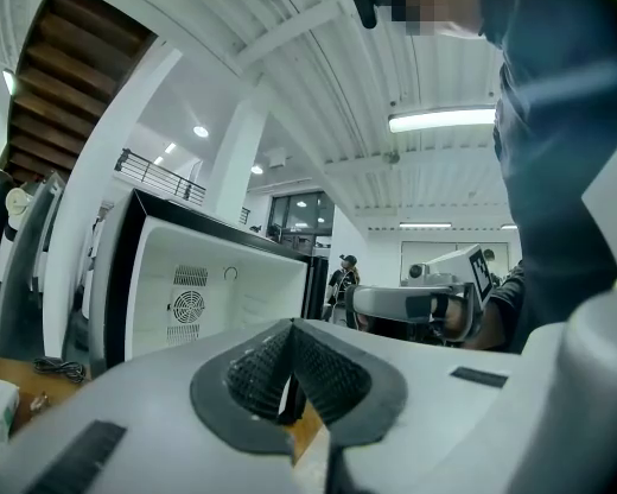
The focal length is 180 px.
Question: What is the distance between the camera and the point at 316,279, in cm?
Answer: approximately 49 cm

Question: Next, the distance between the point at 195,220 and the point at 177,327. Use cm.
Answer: approximately 34 cm

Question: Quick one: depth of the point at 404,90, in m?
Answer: approximately 1.29 m

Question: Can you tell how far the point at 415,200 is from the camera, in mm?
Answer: approximately 3405 mm

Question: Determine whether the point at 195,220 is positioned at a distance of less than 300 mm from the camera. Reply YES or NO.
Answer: YES

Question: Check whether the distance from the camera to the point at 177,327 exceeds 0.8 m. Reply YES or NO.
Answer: NO

